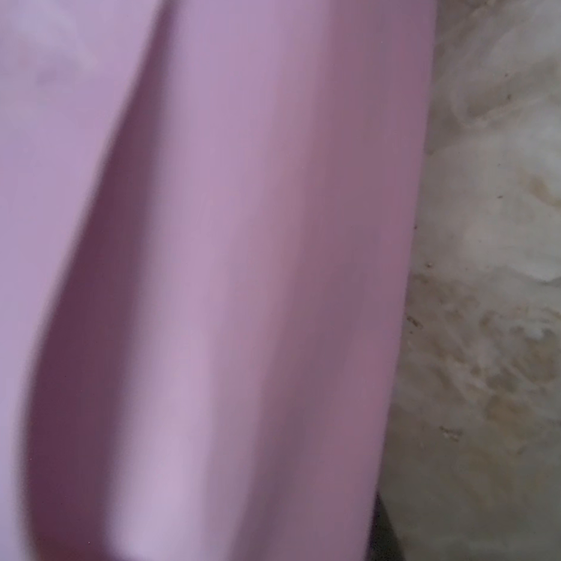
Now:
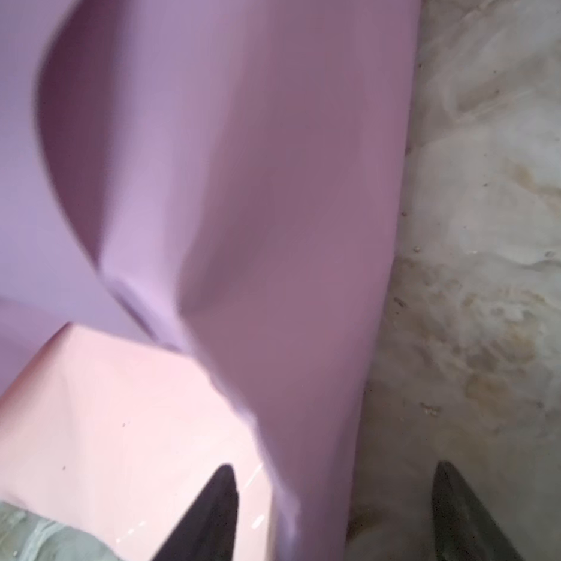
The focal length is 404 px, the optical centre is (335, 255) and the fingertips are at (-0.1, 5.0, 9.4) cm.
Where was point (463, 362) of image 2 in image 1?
[483, 383]
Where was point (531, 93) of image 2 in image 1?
[544, 100]
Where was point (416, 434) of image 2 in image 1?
[437, 460]
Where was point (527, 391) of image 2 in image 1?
[550, 411]
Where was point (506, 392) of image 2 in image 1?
[528, 412]
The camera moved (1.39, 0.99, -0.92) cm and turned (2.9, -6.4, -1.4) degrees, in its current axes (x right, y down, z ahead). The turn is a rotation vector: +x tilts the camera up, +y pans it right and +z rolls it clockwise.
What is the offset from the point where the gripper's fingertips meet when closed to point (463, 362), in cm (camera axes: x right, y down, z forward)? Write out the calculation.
Same point in image 1: (483, 383)
Lens distortion: small
Without the rotation = (483, 383) rotated by (-2.9, 6.4, 1.4) degrees = (536, 417)
Shift in x = 536 - 463 = 73 px
Pixels from centre = 536 - 335 = 201 px
Depth = (focal length · move right - pixels from centre · move ahead) / shift = (404 · 1.39 - 201 · (-0.92)) / 73 = (561.56 - (-184.92)) / 73 = 746.48 / 73 = 10.2 cm
Right of the camera ≈ 3.2 cm
Down from the camera ≈ 2.5 cm
From the fingertips = (right, down, depth) - fingertips = (3.2, 2.5, 10.2) - (-0.1, 5.0, 9.4) = (3.3, -2.5, 0.8) cm
Between the fingers? no
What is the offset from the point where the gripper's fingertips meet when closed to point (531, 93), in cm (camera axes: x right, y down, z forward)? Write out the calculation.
Same point in image 1: (544, 100)
Lens distortion: small
Without the rotation = (544, 100) rotated by (-2.9, 6.4, 1.4) degrees = (604, 119)
Shift in x = 604 - 531 = 73 px
Pixels from centre = 604 - 335 = 269 px
Depth = (focal length · move right - pixels from centre · move ahead) / shift = (404 · 1.39 - 269 · (-0.92)) / 73 = (561.56 - (-247.48)) / 73 = 809.04 / 73 = 11.1 cm
Right of the camera ≈ 5.4 cm
Down from the camera ≈ -4.2 cm
From the fingertips = (right, down, depth) - fingertips = (5.4, -4.2, 11.1) - (-0.1, 5.0, 9.4) = (5.5, -9.2, 1.7) cm
Between the fingers? no
